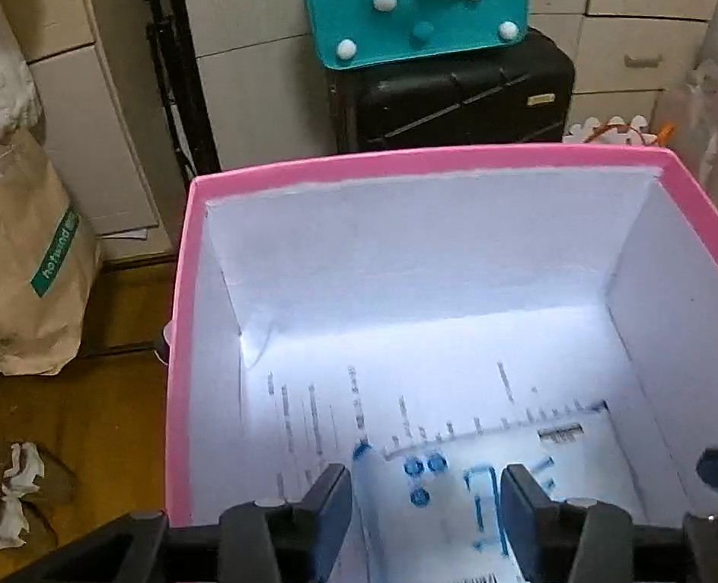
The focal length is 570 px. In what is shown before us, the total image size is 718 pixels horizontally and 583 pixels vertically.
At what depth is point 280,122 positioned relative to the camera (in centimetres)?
95.8

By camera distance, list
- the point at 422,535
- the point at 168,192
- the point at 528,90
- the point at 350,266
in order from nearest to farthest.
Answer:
the point at 422,535
the point at 350,266
the point at 528,90
the point at 168,192

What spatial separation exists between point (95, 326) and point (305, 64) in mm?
687

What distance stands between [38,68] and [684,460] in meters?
1.077

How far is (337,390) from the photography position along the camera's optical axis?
26.8 cm

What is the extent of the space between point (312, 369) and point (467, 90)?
1.921 ft

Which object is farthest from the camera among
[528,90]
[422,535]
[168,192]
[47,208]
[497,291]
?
[168,192]

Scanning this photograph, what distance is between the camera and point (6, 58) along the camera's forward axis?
76.2cm

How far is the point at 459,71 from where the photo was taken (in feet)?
2.393

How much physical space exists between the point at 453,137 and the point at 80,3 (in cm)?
66.7

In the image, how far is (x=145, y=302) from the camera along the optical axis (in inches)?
45.87

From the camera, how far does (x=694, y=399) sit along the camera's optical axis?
21.2cm

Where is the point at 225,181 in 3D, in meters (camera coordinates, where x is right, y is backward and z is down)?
(-0.051, -0.210, -0.042)

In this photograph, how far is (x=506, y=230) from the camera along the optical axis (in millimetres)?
246

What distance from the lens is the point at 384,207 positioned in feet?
0.753

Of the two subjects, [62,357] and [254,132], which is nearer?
[62,357]

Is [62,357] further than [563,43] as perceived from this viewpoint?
No

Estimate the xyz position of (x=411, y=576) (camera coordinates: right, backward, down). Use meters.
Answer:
(0.018, -0.196, 0.108)

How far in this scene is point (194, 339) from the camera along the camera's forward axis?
18.0 cm

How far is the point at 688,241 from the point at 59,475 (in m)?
1.032

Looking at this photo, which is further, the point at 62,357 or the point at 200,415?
the point at 62,357

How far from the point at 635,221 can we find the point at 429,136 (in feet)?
1.855

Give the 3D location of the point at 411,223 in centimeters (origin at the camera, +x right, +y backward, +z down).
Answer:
(2.2, -23.8, -2.9)
